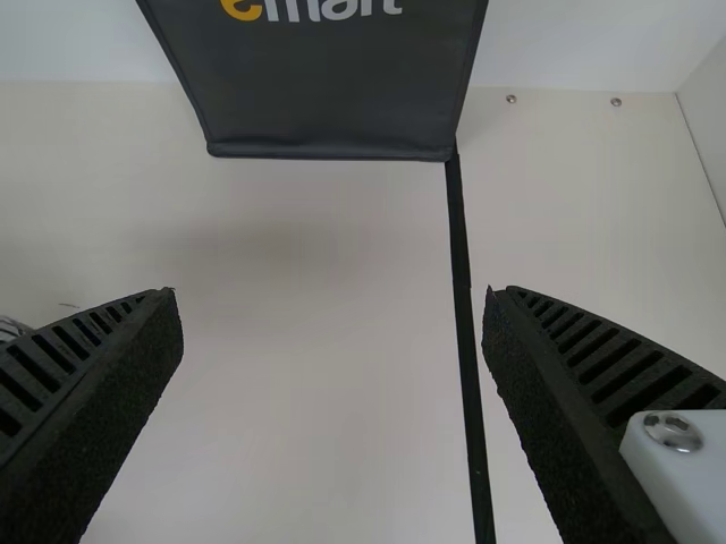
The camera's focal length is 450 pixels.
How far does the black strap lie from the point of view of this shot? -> 16.7 inches
